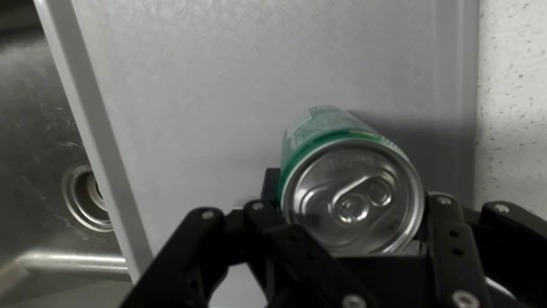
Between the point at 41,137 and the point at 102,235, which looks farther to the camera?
the point at 102,235

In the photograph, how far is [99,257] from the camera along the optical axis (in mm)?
510

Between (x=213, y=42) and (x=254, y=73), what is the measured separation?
0.04 m

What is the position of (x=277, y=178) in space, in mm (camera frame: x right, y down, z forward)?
(0, 13, 150)

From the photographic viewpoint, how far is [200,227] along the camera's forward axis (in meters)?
0.11

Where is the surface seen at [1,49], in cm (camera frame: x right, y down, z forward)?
(-39.4, -14.4, 44.6)

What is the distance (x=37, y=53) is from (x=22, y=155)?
17.7 cm

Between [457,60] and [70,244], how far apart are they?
24.34 inches

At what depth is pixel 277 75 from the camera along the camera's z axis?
0.23 m

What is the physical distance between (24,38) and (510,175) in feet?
1.91

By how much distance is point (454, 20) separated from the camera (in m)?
0.19

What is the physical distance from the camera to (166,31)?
241mm

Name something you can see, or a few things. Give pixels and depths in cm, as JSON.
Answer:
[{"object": "tray", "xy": [192, 107], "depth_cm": 25.7}]

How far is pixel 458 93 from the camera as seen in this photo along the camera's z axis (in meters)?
0.20

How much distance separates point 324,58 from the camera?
223mm

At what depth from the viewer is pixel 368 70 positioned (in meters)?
0.22

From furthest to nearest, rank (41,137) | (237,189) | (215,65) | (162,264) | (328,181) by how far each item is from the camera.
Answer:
(41,137) > (237,189) > (215,65) > (328,181) > (162,264)

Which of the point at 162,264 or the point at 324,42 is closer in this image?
the point at 162,264
